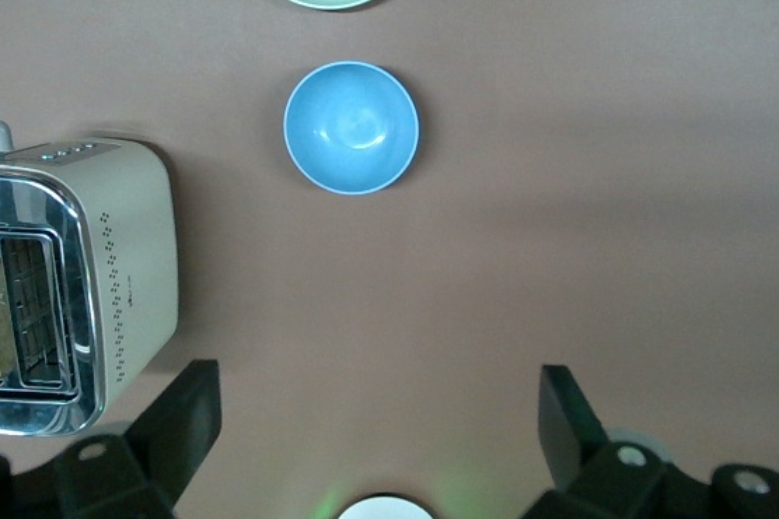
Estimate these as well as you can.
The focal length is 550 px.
How far are the fingers' ends from the blue bowl near x=349, y=121? Report lengths in m. 0.445m
